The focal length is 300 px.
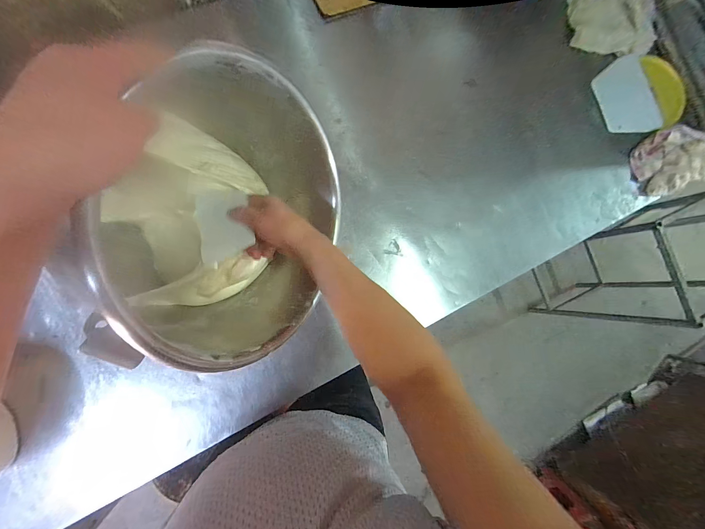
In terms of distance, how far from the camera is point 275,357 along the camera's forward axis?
1.981 ft

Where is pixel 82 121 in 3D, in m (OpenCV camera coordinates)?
(-0.173, -0.091, 0.192)

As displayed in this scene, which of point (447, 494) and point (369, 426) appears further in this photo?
point (369, 426)

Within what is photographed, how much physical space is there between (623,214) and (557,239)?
17.1 cm

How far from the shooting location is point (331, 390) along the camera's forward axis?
69.1 cm

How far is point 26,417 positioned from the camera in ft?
1.736

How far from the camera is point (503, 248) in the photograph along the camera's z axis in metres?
0.698

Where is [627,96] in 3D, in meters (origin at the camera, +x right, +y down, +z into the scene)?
(0.664, -0.406, 0.725)

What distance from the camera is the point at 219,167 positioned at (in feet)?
1.629

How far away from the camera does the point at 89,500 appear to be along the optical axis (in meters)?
0.562

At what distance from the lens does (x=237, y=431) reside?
22.77 inches

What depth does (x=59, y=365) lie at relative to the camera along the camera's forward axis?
0.541 m

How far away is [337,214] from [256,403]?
0.400 meters

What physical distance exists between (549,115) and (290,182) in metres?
0.675

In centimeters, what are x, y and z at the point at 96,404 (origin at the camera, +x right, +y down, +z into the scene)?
(-47.5, 25.9, 55.5)

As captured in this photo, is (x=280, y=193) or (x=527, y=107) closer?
(x=280, y=193)

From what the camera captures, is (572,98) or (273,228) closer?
(273,228)

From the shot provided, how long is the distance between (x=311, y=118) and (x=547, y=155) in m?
0.648

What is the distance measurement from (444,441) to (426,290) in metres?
0.390

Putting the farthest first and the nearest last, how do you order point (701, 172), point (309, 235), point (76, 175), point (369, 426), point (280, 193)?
point (701, 172), point (369, 426), point (280, 193), point (309, 235), point (76, 175)

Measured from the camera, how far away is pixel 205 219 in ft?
1.542

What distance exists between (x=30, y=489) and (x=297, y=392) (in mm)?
491

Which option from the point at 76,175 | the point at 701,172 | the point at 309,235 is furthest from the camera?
the point at 701,172
